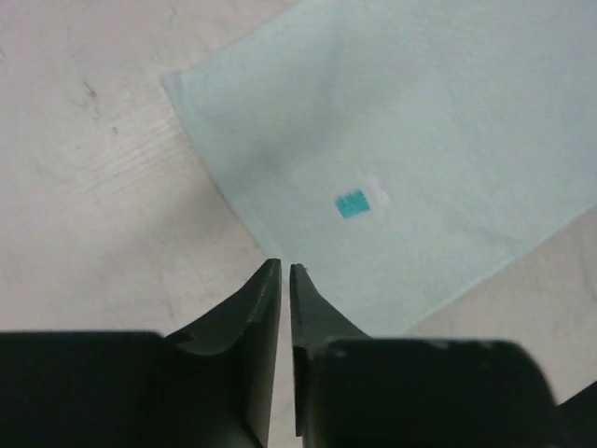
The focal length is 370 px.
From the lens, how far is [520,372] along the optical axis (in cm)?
3.1

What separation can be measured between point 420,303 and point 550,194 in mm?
131

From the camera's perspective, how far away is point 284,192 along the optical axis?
0.23 metres

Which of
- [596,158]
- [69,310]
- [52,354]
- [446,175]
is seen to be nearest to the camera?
[52,354]

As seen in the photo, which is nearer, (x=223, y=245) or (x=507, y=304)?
(x=223, y=245)

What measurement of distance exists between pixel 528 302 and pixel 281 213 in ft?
0.73

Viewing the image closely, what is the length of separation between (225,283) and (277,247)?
0.04 m

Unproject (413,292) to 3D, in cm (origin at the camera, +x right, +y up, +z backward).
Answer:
(8.8, -4.8, -27.5)

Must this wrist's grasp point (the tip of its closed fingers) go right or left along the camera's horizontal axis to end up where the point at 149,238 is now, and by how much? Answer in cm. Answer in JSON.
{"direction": "left", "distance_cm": 8.5}

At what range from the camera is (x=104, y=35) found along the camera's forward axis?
0.633 feet

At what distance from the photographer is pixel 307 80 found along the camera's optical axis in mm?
220

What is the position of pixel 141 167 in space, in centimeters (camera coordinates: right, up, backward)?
(-9.1, 3.5, -21.3)

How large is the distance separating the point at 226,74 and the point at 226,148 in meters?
0.04

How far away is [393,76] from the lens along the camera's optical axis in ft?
0.76

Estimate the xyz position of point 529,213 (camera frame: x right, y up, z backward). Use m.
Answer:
(0.178, 0.011, -0.278)

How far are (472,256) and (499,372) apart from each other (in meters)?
0.27

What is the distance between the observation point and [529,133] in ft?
0.86

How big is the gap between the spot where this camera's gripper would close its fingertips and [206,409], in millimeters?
99

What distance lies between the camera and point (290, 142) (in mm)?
227

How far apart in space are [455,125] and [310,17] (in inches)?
4.68

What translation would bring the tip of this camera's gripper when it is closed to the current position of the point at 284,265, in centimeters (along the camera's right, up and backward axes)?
(-0.3, -0.8, -9.8)

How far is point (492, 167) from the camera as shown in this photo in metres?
0.26

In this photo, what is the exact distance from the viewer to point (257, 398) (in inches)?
3.20

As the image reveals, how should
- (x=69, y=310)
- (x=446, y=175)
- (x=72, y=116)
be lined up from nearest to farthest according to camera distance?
(x=72, y=116) → (x=69, y=310) → (x=446, y=175)

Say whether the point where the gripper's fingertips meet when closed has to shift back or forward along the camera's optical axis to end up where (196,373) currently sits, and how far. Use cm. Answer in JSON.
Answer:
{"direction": "back", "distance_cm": 10.5}

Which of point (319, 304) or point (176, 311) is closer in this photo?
point (319, 304)
